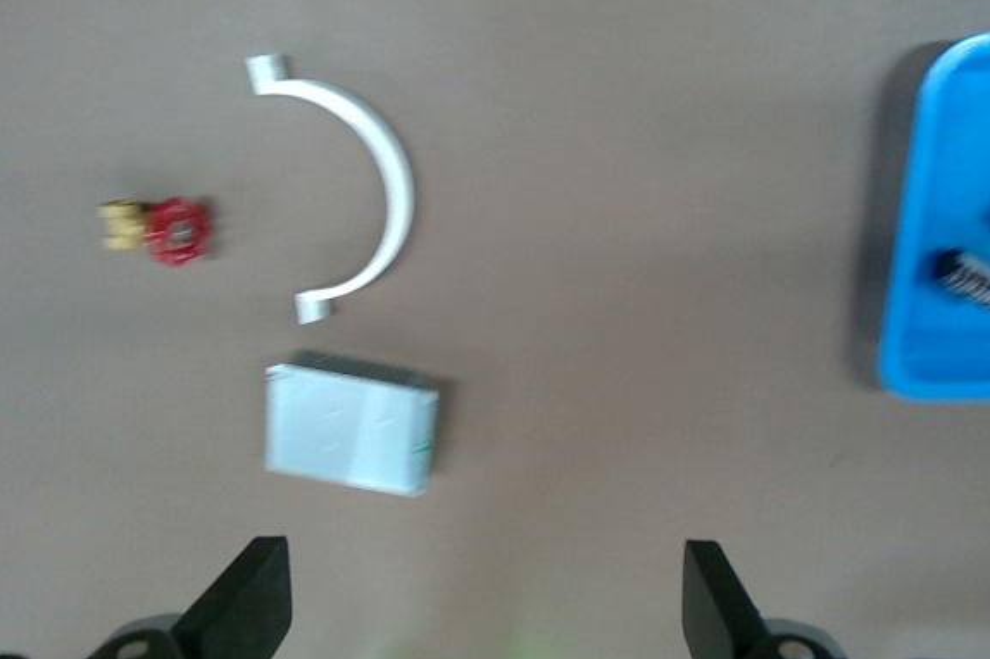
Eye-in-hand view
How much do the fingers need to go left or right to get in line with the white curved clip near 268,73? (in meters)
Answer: Left: 0.172 meters
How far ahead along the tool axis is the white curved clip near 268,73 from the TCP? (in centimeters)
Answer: 31.9 centimeters
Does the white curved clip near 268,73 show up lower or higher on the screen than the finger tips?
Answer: Higher
